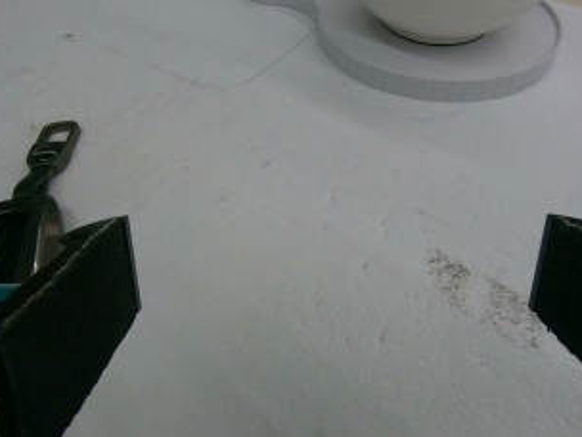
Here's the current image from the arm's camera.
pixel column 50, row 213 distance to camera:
19 centimetres
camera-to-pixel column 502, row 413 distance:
15 centimetres
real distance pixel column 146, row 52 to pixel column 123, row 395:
25 centimetres
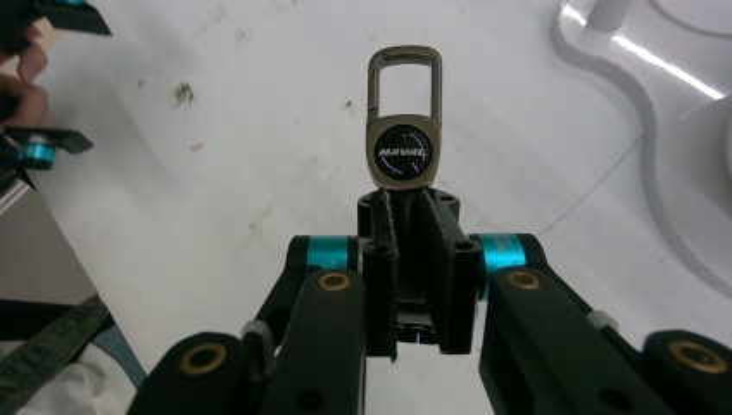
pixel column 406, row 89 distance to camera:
28 centimetres
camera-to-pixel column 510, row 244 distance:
9 centimetres
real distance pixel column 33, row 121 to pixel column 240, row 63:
15 centimetres
